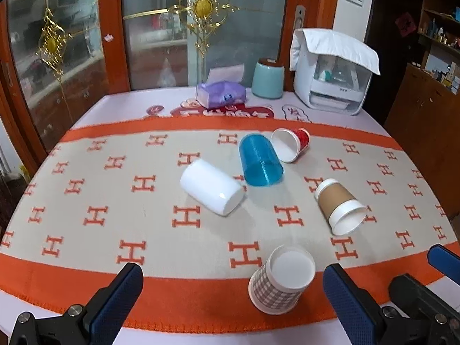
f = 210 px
If the screen darkens row by row starting at the top, which of the brown-sleeved paper cup at pixel column 339, row 205 or the red paper cup at pixel column 291, row 143 goes dark first? -> the red paper cup
If the photo is trimmed a little at a time from the top, which of the checked paper cup at pixel column 282, row 280 or the red paper cup at pixel column 291, row 143 gets cut off first? -> the red paper cup
In an unmirrored copy of the camera image, which side of the red paper cup at pixel column 291, row 143 would the white cup at pixel column 212, row 188 appear on: left or right? -> left
Could the gripper sweep through the whole left half of the photo and hit the brown-sleeved paper cup at pixel column 339, row 205? -> no
